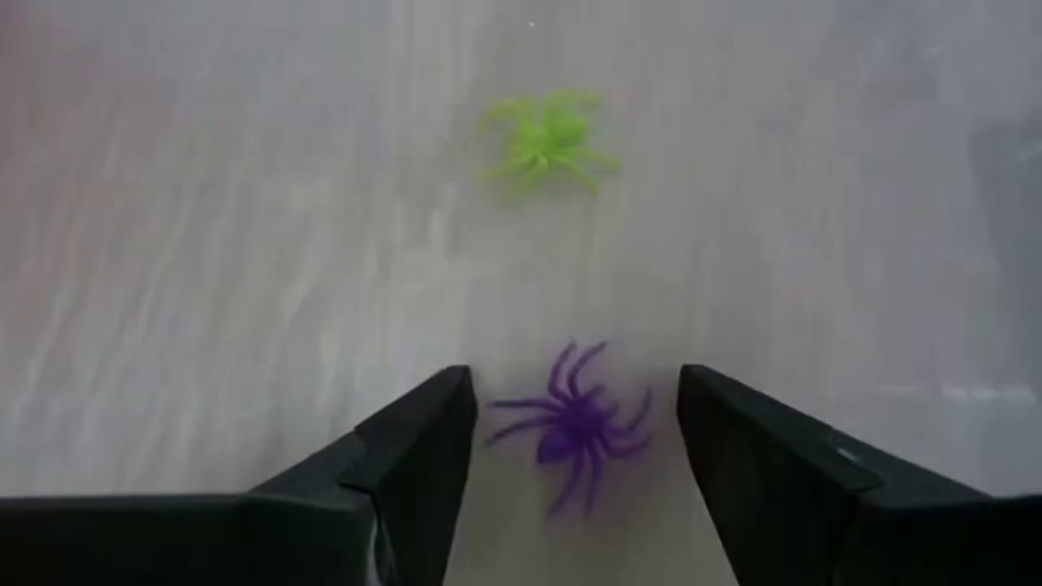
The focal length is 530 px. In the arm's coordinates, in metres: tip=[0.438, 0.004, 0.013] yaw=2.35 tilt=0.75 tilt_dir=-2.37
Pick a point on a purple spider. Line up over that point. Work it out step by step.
Purple spider: at (572, 425)
Where the gripper would land: (574, 389)
Offset right in the picture: about -0.001 m
Offset up in the picture: about -0.008 m
Picture right, in the arm's axes = (cos(yaw), sin(yaw)) = (cos(2.35), sin(2.35)) = (-0.703, 0.711)
Picture up, in the arm's axes = (-sin(yaw), cos(yaw)) = (-0.711, -0.703)
Move = offset right * picture right + offset up * picture up = -0.001 * (-0.703, 0.711) + (-0.008) * (-0.711, -0.703) = (0.006, 0.005) m
New position = tip + move = (0.438, 0.004) + (0.006, 0.005) = (0.444, 0.009) m
Length of the move = sqrt(0.006^2 + 0.005^2) = 0.008 m
Already lined up (within 0.02 m)? 0.008 < 0.02, so yes
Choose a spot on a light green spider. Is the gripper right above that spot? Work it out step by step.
Light green spider: at (546, 140)
Where the gripper would land: (574, 389)
Offset right in the picture: about -0.005 m
Offset up in the picture: about 0.059 m
Picture right, in the arm's axes = (cos(yaw), sin(yaw)) = (cos(2.35), sin(2.35)) = (-0.703, 0.711)
Picture up, in the arm's axes = (-sin(yaw), cos(yaw)) = (-0.711, -0.703)
Move = offset right * picture right + offset up * picture up = -0.005 * (-0.703, 0.711) + 0.059 * (-0.711, -0.703) = (-0.038, -0.045) m
New position = tip + move = (0.438, 0.004) + (-0.038, -0.045) = (0.400, -0.041) m
Length of the move = sqrt((-0.038)^2 + (-0.045)^2) = 0.059 m
Lined up (within 0.02 m)? 0.059 >= 0.02, so no
